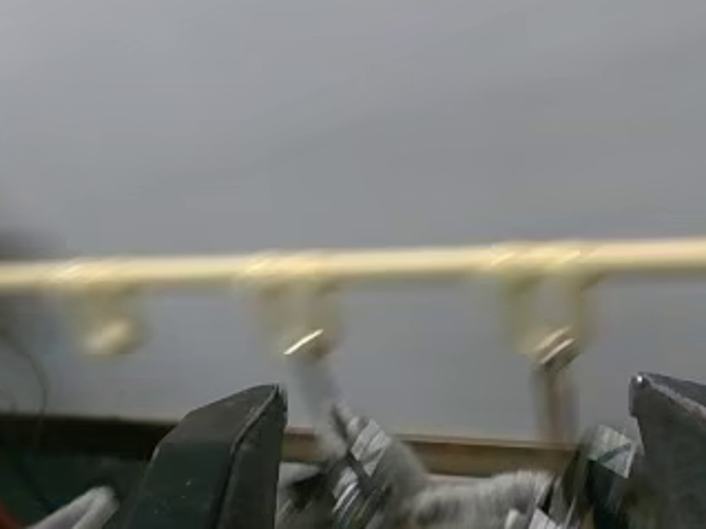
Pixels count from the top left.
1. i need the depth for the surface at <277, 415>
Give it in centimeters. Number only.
9.7
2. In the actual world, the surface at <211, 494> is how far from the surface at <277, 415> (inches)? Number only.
0.9
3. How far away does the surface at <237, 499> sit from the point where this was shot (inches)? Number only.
3.0
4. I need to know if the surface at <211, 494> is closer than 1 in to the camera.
no
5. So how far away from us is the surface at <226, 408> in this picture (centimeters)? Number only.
9.4
